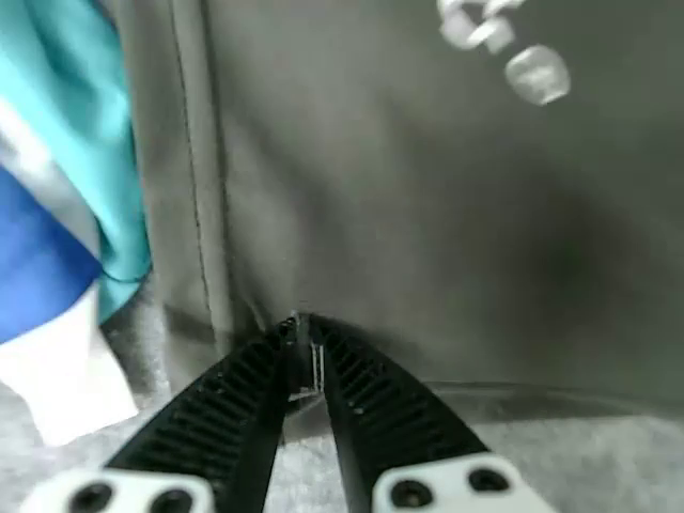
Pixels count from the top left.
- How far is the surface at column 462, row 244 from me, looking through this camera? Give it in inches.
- 5.1 in
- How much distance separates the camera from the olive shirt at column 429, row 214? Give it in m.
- 0.125 m
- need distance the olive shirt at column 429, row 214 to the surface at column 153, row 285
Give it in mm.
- 76 mm
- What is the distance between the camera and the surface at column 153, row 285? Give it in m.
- 0.131 m
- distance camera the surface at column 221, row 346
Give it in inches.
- 5.2 in
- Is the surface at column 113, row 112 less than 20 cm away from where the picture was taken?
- yes
